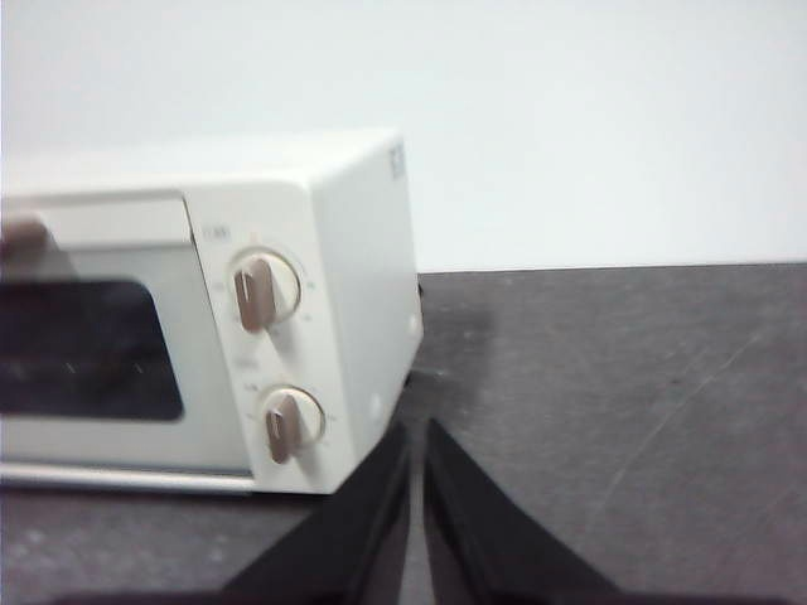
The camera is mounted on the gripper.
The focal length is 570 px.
(1) How far into the scene is the oven located at x=254, y=328, counting from the camera?
Solution: 268 millimetres
(2) Which side of the fingers is the oven located at x=254, y=328 on, and how far over?
Solution: 76 millimetres to the left
